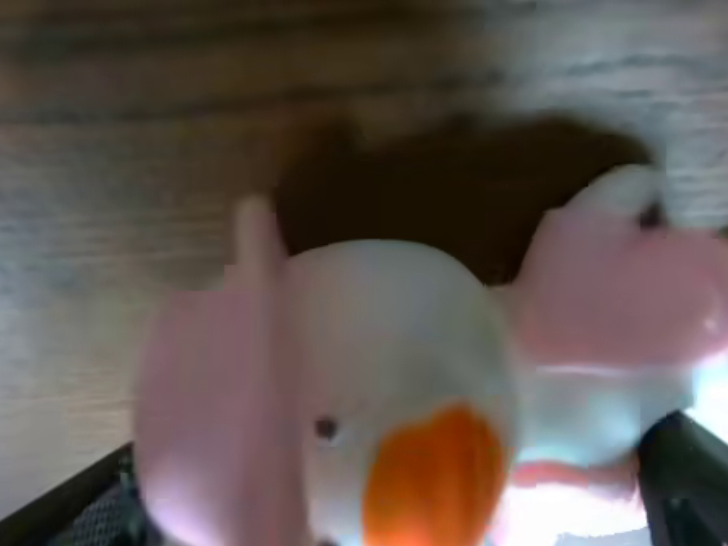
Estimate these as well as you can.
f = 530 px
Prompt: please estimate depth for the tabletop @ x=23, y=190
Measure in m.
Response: 0.089 m

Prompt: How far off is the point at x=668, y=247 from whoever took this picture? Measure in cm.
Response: 9.1 cm

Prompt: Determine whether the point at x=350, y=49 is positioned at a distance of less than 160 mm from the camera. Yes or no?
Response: yes

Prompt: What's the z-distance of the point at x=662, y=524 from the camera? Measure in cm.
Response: 8.4 cm

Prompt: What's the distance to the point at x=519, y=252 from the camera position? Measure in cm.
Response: 10.6 cm

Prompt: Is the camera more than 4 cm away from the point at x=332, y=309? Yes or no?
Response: yes

